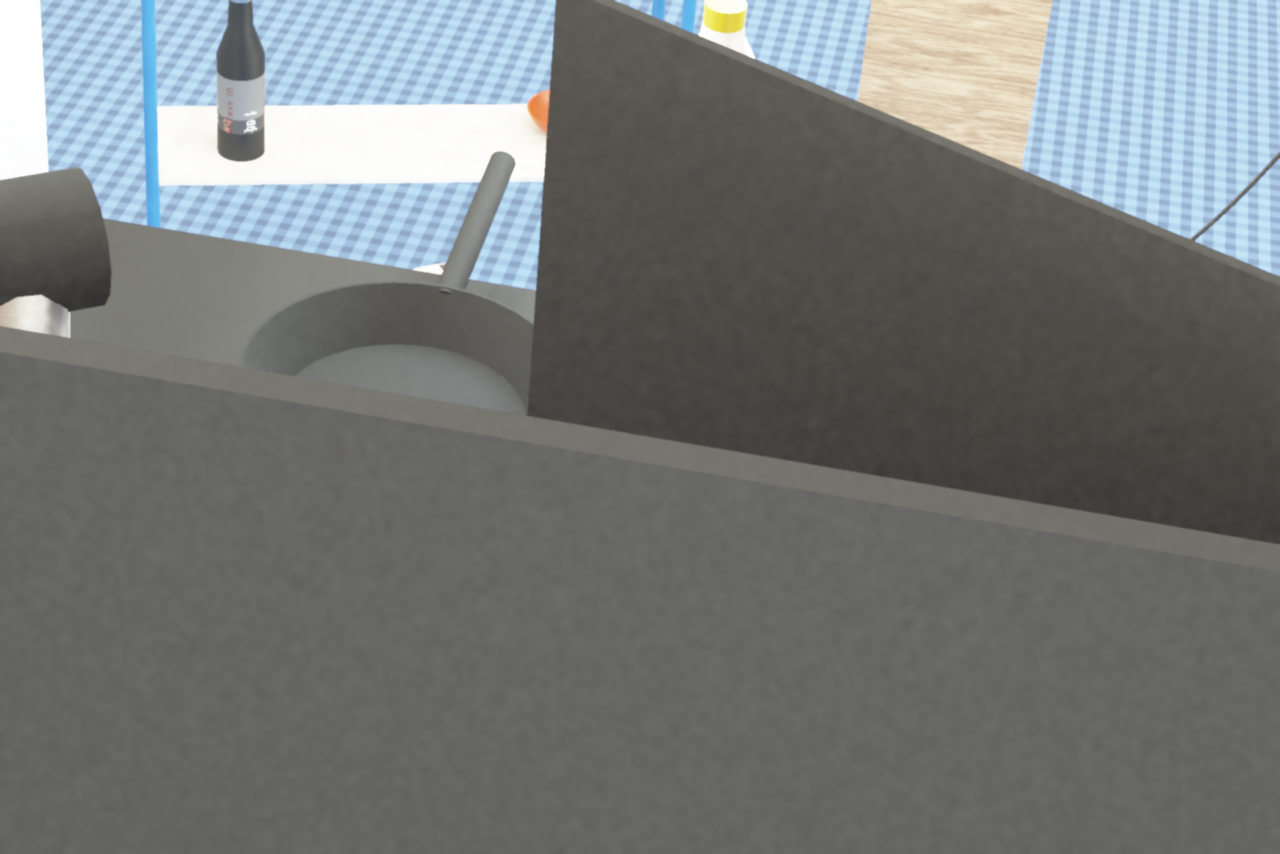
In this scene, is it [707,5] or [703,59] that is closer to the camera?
[703,59]

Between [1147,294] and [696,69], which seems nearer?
[1147,294]

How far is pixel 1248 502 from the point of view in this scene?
1400 mm

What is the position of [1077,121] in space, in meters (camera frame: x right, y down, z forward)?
(0.693, -0.484, 4.375)

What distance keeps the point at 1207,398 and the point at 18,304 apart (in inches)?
25.07

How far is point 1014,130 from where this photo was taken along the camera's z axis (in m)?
3.624

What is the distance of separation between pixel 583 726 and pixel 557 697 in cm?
2.0

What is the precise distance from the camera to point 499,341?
210.9 cm

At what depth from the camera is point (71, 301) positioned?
5.001 feet

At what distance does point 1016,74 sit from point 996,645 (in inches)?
95.14

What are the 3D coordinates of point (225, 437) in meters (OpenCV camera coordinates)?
(-0.189, 0.005, 1.261)

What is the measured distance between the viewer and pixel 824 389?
1.544 metres

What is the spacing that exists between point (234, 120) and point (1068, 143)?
146.8 centimetres

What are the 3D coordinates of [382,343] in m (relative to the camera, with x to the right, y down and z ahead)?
(-0.198, -0.064, 2.126)

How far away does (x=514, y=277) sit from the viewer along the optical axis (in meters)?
3.869

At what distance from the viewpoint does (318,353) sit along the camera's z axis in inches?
82.76

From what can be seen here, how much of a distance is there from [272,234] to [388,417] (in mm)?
2716

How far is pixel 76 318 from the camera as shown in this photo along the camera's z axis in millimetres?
2132

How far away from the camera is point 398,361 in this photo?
6.920 feet

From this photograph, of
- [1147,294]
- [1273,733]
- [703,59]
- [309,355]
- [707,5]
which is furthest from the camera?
[309,355]

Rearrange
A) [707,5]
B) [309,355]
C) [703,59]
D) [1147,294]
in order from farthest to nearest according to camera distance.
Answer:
[309,355] → [707,5] → [703,59] → [1147,294]

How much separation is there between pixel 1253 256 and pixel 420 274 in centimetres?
215.2
